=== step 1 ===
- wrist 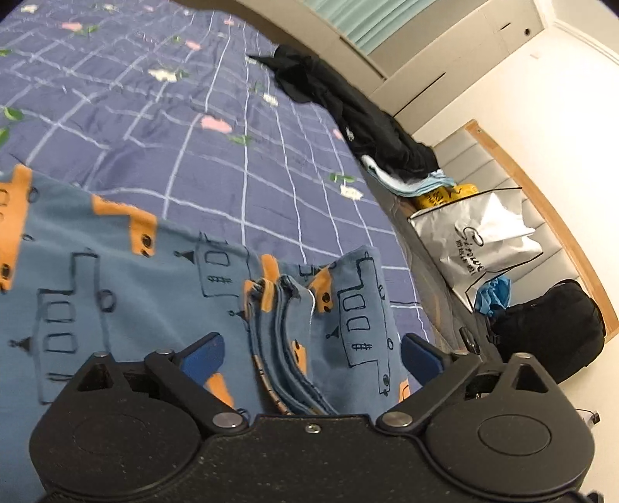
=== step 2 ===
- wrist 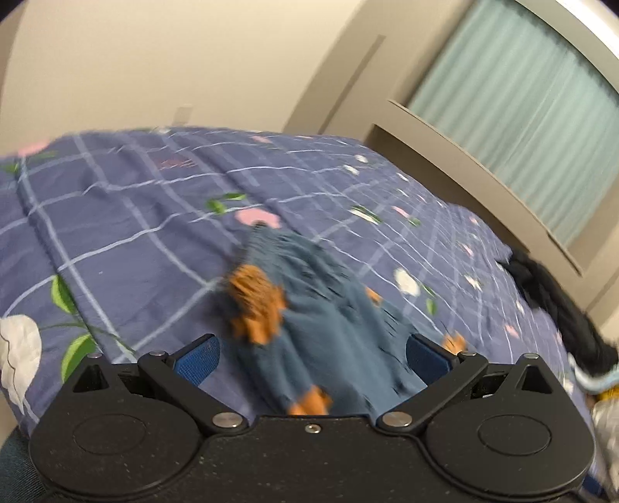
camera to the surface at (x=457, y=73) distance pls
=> Close to 1.691 meters.
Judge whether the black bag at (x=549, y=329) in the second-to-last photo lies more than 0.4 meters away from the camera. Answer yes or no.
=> yes
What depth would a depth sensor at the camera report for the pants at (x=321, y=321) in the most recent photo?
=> Roughly 0.178 meters from the viewpoint.
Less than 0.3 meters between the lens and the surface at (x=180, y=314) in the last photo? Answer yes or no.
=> yes
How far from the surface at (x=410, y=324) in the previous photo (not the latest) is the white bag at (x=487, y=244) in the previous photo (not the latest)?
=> About 0.482 meters.
